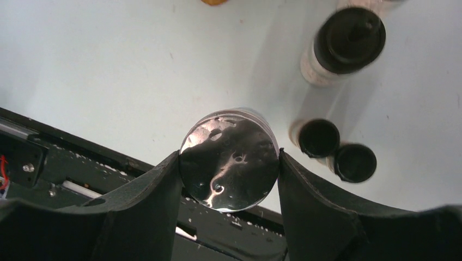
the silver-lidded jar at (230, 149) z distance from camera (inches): 5.1
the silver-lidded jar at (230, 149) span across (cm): 5.4
